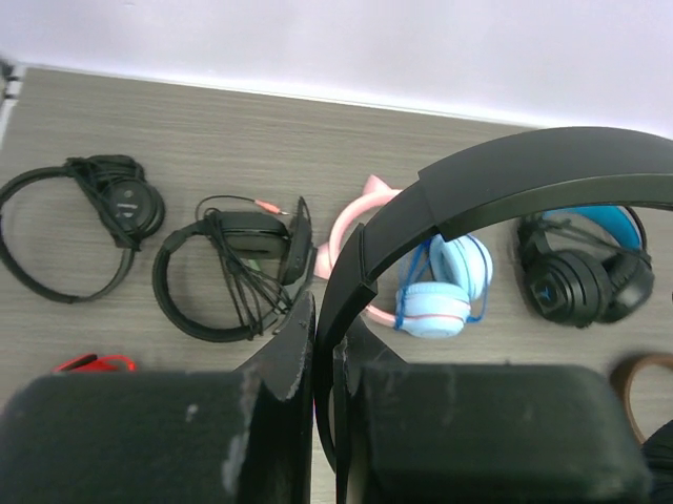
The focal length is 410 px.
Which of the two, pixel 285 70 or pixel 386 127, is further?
pixel 386 127

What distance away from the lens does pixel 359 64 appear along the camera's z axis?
567mm

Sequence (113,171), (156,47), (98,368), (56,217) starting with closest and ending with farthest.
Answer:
(98,368) < (113,171) < (56,217) < (156,47)

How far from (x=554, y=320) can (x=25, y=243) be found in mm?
655

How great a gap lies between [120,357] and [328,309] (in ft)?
1.30

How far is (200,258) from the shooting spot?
1.682 feet

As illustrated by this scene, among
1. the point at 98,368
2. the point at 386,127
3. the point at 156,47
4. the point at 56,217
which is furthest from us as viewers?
the point at 386,127

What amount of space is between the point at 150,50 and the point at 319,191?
29.1cm

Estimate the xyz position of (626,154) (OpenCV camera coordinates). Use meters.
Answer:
(0.053, -0.018, 0.075)

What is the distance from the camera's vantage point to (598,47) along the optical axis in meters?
0.54

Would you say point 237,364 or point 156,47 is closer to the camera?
point 237,364

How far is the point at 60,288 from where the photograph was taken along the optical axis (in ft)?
1.55

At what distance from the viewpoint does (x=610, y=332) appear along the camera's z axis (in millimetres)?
578

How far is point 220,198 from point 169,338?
0.609 ft

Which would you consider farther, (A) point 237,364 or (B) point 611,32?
(B) point 611,32

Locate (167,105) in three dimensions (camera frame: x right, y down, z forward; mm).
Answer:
(-236, -207, 570)

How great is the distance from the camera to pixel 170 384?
0.03 meters

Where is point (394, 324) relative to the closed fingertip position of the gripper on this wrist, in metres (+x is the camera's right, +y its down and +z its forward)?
(0.071, 0.066, 0.340)

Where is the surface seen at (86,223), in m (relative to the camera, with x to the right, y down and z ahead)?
(-0.307, -0.038, 0.501)

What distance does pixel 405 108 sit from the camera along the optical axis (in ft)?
2.09

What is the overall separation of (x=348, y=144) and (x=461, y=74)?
18.7cm

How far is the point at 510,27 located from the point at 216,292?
0.49 metres

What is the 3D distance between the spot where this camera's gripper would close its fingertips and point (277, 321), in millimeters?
343

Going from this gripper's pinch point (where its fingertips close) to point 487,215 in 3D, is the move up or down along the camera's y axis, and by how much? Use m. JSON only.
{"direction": "up", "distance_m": 0.025}

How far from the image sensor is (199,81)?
0.59m

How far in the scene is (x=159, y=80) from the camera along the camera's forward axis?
1.906 ft

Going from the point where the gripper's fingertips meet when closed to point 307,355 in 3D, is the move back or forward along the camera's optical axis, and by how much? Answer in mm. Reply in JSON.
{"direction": "back", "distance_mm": 55}
